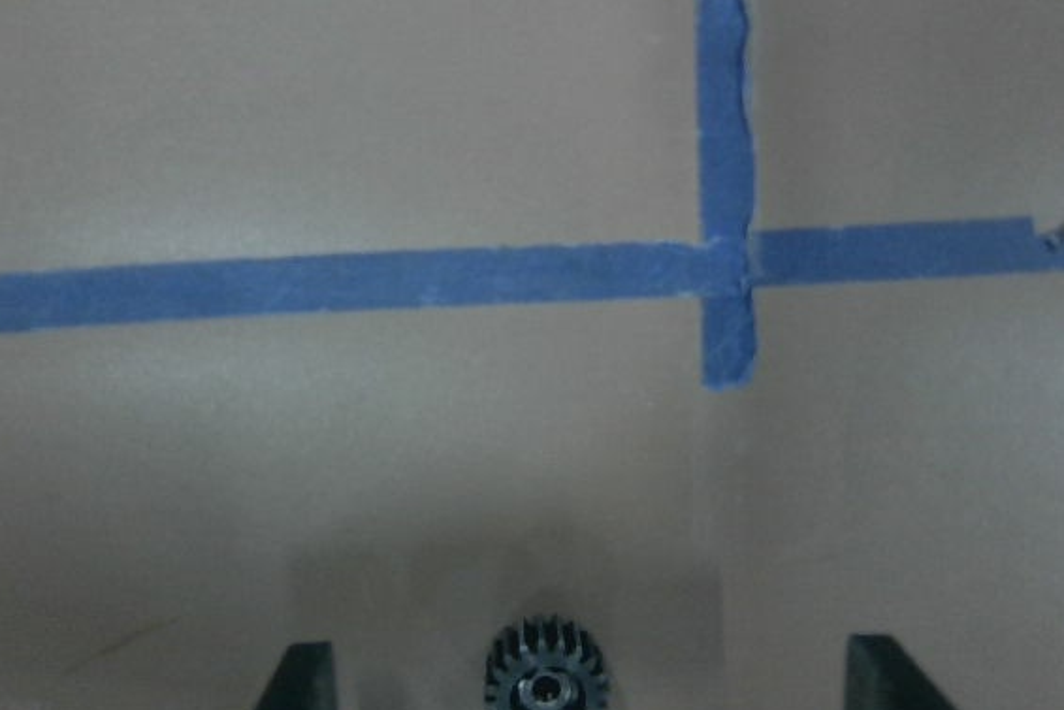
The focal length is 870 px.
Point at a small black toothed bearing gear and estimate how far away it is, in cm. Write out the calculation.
Position in the image: (547, 682)
Endpoints: (486, 684), (607, 684)
Size in pixels = 607 − 486 = 121 px
Actual size ≈ 2.1 cm
Distance = focal length × actual size ÷ size in pixels = 870 × 2.1 ÷ 121 = 15.1 cm
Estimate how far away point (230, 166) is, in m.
0.149
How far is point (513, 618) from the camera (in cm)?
16.0
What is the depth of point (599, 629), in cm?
16.1
